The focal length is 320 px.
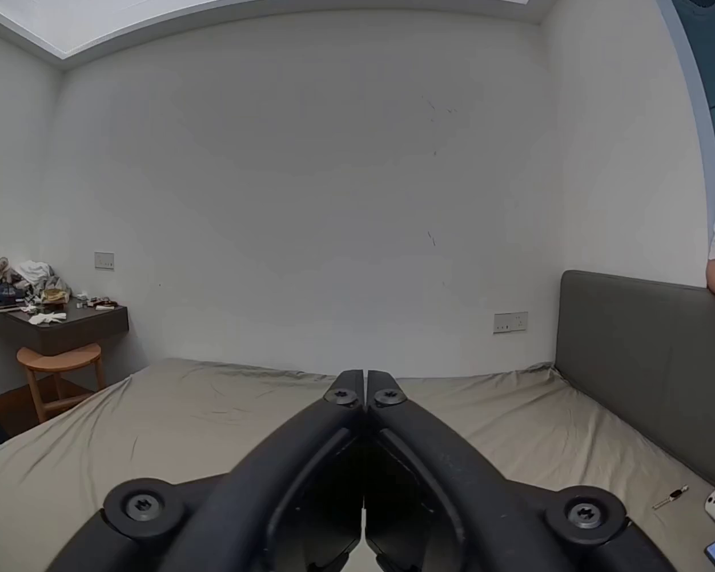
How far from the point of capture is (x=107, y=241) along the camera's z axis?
1.523 m

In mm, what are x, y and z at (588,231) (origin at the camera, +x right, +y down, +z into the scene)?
(1003, -200, 1164)

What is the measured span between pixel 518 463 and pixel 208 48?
230.7 centimetres

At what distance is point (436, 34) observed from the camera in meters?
1.264

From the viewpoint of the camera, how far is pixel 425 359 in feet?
4.850

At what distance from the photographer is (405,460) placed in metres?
0.073

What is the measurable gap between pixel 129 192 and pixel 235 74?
0.875m

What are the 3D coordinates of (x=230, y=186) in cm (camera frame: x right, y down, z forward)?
(-61.7, -46.2, 143.2)

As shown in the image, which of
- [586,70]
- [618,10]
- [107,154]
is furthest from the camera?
[107,154]

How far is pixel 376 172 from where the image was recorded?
1.382 m

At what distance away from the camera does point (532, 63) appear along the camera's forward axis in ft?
4.076

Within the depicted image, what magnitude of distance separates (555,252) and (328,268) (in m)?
1.088

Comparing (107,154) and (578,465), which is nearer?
(578,465)

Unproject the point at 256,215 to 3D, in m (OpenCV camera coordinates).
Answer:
(-0.476, -0.317, 1.443)

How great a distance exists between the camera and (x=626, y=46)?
668 millimetres

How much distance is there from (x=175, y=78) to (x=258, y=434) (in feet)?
5.951

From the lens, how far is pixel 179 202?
1.460m

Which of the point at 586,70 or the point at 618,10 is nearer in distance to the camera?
the point at 618,10

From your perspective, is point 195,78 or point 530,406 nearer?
point 530,406

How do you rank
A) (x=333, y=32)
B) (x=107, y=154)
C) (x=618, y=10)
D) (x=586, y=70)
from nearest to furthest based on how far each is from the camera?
(x=618, y=10)
(x=586, y=70)
(x=333, y=32)
(x=107, y=154)

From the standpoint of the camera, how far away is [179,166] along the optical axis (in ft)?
4.713

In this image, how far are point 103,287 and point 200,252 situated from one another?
761 millimetres

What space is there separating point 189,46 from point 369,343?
191.1 centimetres
